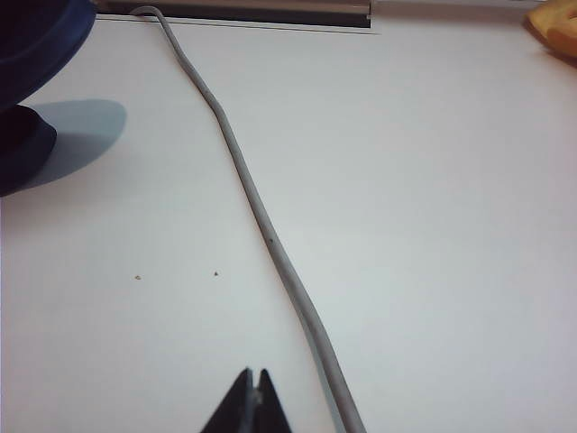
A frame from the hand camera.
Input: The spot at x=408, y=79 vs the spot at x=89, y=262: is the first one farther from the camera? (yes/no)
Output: yes
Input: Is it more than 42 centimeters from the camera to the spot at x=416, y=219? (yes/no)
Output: no
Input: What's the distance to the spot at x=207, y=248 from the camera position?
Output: 24.2 centimeters
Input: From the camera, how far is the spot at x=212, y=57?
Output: 43.3 centimeters
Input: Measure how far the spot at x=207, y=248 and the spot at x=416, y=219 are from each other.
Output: 13.1 centimeters
